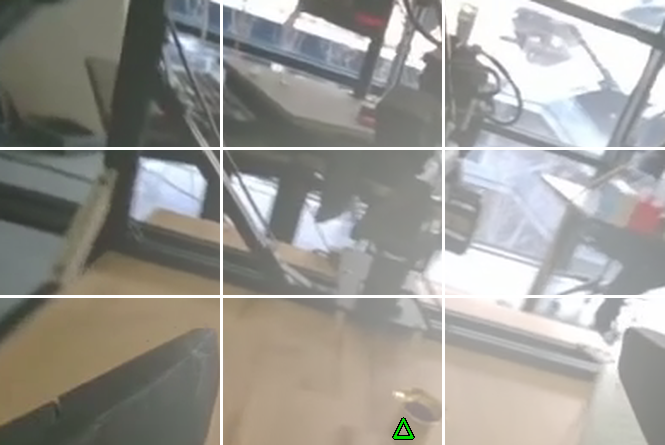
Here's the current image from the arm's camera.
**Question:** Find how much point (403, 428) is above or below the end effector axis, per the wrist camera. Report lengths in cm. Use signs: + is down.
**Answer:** 16.0

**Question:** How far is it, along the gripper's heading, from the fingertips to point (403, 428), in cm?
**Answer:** 18.0

